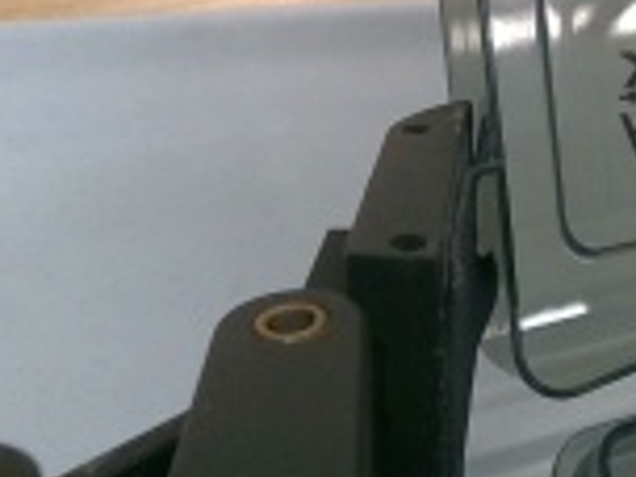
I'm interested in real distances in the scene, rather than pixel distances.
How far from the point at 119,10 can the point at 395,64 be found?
0.209 feet

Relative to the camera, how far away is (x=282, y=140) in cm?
16.6

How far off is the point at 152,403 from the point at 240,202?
0.037 m

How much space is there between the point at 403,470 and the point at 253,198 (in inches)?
3.31

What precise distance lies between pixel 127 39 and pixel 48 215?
3.9 centimetres

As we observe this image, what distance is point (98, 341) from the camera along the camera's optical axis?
14.2 cm

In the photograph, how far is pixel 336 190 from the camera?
0.532 feet

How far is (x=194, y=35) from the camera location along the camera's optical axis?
6.92 inches

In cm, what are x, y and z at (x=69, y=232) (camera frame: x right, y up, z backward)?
(-3.7, 0.1, -15.1)

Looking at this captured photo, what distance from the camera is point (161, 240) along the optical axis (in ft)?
0.500

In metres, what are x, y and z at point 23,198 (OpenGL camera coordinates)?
(-0.045, 0.007, -0.153)

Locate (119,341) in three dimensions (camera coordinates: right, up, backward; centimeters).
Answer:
(-2.8, -1.5, -14.3)

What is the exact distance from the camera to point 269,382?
0.069 metres

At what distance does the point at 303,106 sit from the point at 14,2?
7.1cm

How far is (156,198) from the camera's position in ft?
0.513

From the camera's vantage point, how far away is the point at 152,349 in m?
0.143

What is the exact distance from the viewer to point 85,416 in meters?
0.136
